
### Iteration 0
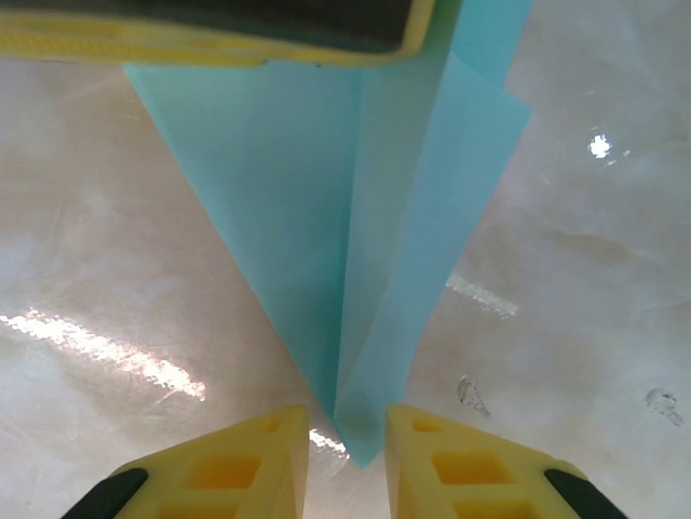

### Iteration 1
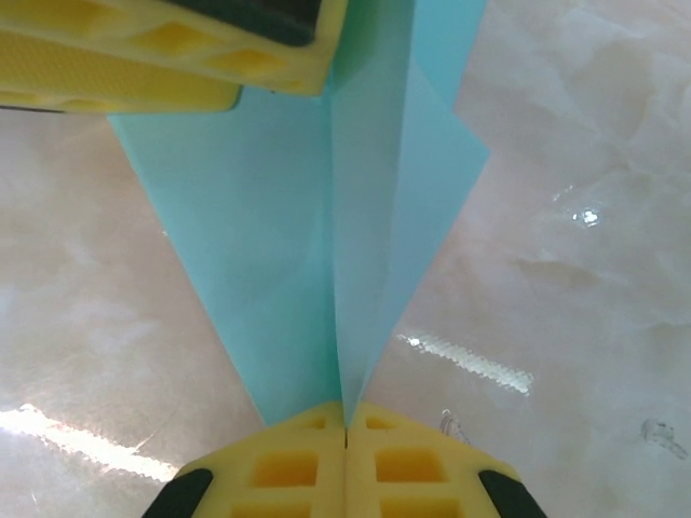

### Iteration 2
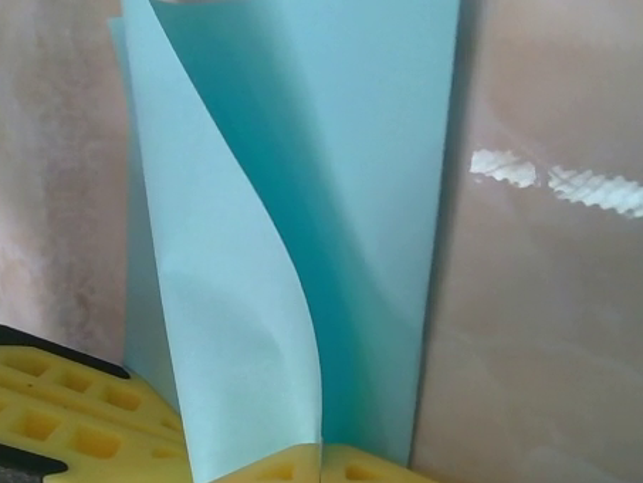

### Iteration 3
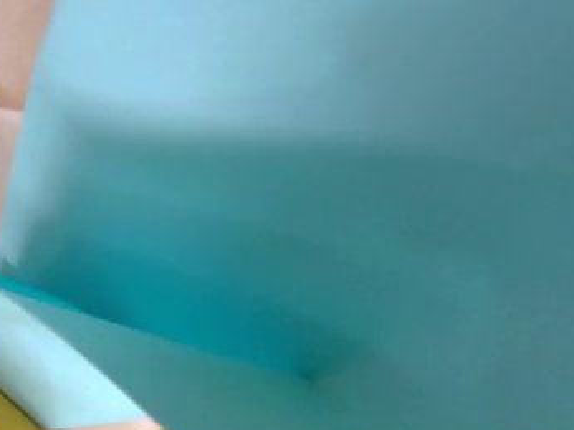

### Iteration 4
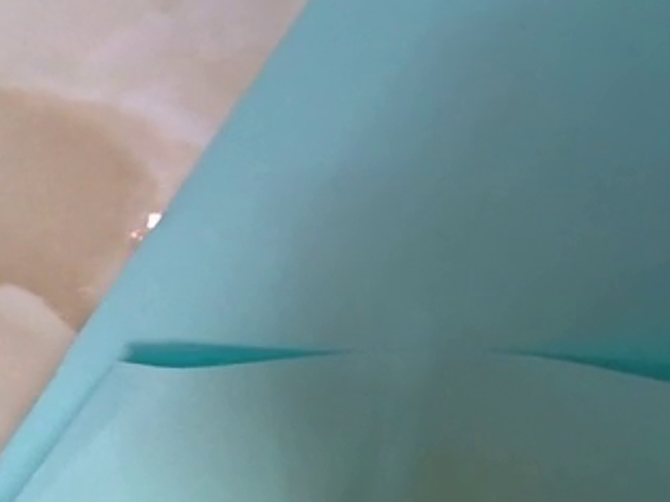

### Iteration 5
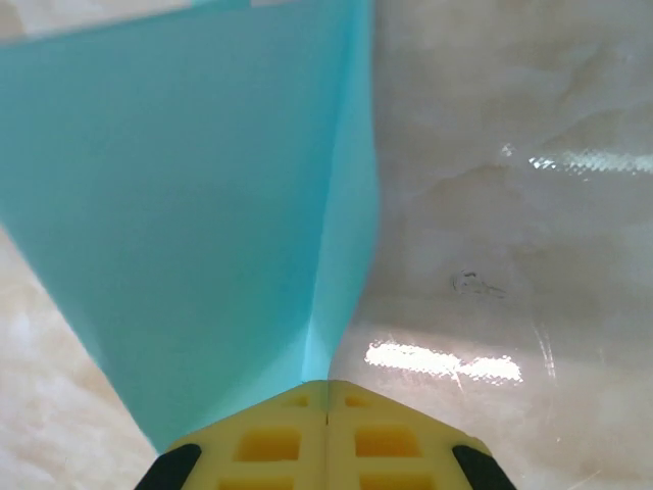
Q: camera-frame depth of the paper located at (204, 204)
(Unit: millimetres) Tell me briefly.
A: The paper located at (204, 204) sits 118 mm from the camera.
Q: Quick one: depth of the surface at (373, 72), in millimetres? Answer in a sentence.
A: Looking through the camera, the surface at (373, 72) is about 96 mm away.
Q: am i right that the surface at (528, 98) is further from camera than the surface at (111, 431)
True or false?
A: false
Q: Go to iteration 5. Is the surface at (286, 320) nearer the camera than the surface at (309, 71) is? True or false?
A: false
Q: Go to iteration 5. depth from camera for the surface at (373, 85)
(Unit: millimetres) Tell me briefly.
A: The surface at (373, 85) sits 96 mm from the camera.
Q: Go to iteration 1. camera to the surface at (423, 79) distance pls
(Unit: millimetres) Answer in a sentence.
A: The z-distance from the camera to the surface at (423, 79) is 103 mm.
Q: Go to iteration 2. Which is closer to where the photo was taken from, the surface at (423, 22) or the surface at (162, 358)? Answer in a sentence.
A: The nearer to the camera, of the surface at (423, 22) and the surface at (162, 358), is the surface at (423, 22).
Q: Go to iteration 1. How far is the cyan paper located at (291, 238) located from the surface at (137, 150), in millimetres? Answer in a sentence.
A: Between the cyan paper located at (291, 238) and the surface at (137, 150), the distance is 40 mm.
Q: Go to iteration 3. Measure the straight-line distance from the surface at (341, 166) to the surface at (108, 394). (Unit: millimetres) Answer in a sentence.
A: As the crow flies, the surface at (341, 166) to the surface at (108, 394) is 69 mm.
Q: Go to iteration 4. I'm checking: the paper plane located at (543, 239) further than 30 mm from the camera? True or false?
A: true
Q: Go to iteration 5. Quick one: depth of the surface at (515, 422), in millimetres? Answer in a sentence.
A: Relative to the camera, the surface at (515, 422) sits at a depth of 111 mm.
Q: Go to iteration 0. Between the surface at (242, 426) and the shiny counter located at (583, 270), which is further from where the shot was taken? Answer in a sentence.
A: From the camera's viewpoint, the farther of the shiny counter located at (583, 270) and the surface at (242, 426) is the shiny counter located at (583, 270).
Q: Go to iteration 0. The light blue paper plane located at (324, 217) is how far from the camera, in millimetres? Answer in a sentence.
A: In camera coordinates, the light blue paper plane located at (324, 217) has a depth of 95 mm.
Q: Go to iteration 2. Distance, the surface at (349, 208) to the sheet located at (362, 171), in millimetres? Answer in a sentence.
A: The segment joining the surface at (349, 208) and the sheet located at (362, 171) has a length of 6 mm.
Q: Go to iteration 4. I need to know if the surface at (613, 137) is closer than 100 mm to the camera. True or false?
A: true
